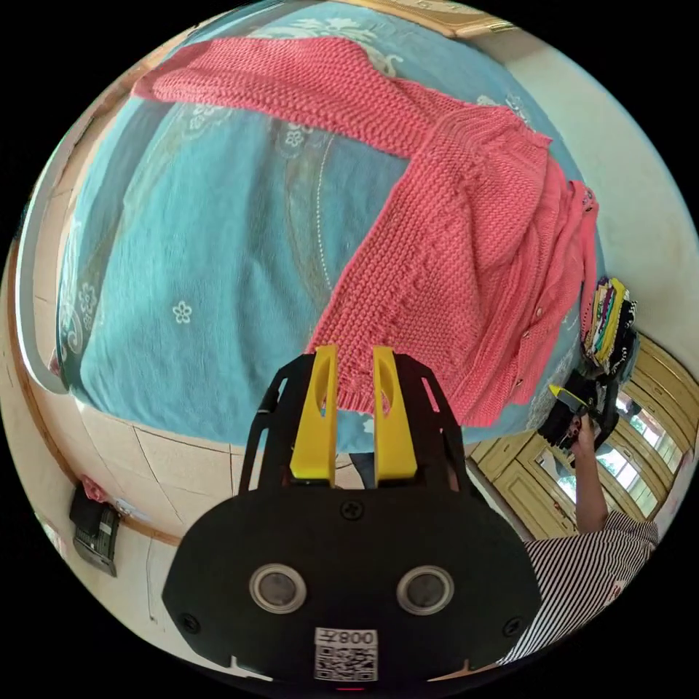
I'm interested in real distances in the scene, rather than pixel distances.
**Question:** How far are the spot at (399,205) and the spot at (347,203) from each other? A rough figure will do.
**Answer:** Around 55 mm.

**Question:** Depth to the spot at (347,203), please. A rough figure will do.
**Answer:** 183 mm from the camera.

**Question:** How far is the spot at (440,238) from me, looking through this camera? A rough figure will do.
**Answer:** About 191 mm from the camera.

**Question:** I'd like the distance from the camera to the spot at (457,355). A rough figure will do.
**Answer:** It's about 268 mm away.

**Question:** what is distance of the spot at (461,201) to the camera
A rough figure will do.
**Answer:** 166 mm, roughly.

